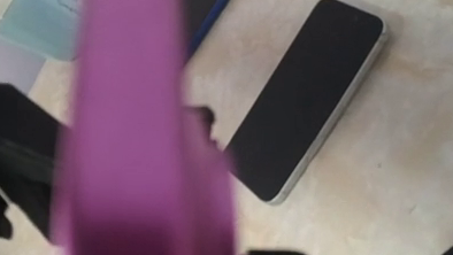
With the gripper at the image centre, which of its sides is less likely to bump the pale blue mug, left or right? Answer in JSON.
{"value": "right"}
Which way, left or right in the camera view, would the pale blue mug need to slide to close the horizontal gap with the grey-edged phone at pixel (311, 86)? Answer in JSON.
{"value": "right"}
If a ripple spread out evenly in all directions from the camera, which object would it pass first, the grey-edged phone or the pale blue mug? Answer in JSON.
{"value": "the grey-edged phone"}
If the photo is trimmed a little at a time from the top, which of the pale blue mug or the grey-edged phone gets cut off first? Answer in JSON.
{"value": "the pale blue mug"}
